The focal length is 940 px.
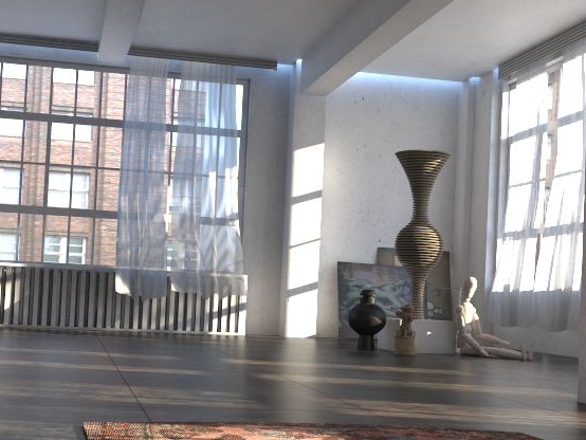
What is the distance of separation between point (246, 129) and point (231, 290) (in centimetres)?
258

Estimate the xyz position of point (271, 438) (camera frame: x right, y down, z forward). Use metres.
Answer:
(-0.08, 0.79, 3.33)

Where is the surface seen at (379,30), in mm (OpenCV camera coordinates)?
(921, -2035, 10203)

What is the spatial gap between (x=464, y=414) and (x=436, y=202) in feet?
32.6

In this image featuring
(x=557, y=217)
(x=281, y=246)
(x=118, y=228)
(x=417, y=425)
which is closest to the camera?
(x=417, y=425)

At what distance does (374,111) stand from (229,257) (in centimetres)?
332

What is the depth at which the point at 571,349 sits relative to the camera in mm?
11285

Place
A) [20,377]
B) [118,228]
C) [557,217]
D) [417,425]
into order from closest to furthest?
1. [417,425]
2. [20,377]
3. [557,217]
4. [118,228]

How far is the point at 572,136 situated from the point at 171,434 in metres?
9.16

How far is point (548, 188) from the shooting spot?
40.6 feet

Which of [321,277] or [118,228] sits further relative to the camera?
[321,277]

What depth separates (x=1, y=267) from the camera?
1249cm

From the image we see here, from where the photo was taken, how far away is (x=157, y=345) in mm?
9585

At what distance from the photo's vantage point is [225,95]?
1346 centimetres

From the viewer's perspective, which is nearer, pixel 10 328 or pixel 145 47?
pixel 10 328

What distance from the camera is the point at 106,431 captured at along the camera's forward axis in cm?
339

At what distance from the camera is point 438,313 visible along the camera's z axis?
14090mm

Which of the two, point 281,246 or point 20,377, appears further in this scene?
point 281,246

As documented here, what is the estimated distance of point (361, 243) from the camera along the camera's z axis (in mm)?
14067

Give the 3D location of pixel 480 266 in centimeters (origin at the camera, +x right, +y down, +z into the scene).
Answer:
(272, 67, 1364)

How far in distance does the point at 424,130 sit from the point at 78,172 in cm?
523

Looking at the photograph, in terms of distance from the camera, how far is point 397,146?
14.3 m

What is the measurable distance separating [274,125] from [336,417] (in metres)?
9.90
